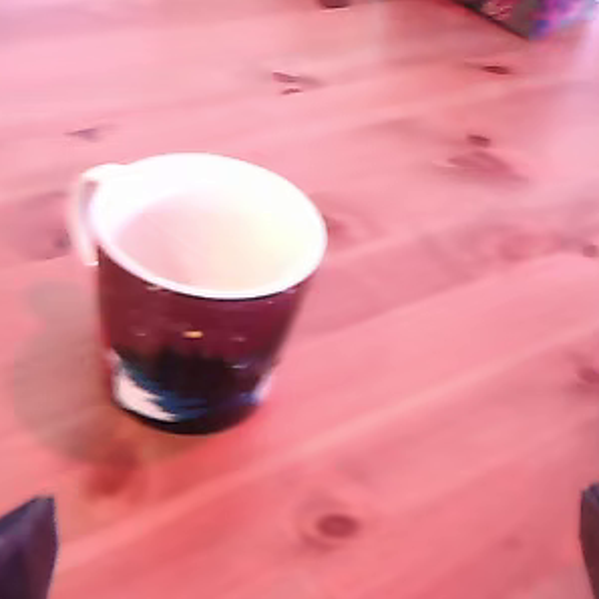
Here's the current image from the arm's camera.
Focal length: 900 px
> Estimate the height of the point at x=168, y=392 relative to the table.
1.0 in
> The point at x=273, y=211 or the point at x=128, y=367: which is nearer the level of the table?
the point at x=128, y=367
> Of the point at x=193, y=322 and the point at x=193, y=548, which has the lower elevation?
the point at x=193, y=548
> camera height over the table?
10.7 in
